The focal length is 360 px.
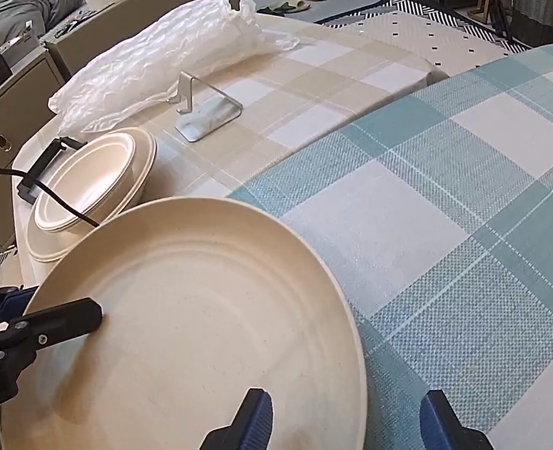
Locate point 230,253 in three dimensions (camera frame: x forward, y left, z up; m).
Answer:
(0.192, 0.024, -0.014)

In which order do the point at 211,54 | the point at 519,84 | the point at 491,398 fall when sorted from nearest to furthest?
the point at 491,398
the point at 519,84
the point at 211,54

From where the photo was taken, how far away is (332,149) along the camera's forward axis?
0.796 feet

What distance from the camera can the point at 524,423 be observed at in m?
0.11

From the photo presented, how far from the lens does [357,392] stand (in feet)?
0.39

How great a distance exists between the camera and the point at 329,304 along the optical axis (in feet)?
0.49

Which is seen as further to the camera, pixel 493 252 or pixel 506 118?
pixel 506 118

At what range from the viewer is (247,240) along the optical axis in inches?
7.39

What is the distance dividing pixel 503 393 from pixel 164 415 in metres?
0.16

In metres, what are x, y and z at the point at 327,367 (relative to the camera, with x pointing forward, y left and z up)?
(0.137, -0.020, -0.057)

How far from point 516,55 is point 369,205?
0.30 meters

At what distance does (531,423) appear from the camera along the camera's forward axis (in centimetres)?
11.2

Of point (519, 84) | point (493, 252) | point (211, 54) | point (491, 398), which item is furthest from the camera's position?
point (211, 54)

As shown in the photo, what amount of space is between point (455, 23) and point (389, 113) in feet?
5.63

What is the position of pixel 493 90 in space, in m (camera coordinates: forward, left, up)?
(0.265, -0.180, 0.131)

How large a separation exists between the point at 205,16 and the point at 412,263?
536mm

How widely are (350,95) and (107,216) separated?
31.0 centimetres

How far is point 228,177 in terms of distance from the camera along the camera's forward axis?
0.38m

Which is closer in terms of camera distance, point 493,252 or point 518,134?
point 493,252

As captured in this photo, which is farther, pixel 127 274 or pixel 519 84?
pixel 519 84

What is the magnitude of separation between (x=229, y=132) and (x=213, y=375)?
325 millimetres

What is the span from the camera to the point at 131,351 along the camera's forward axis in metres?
0.18

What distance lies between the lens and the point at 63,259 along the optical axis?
0.20 meters
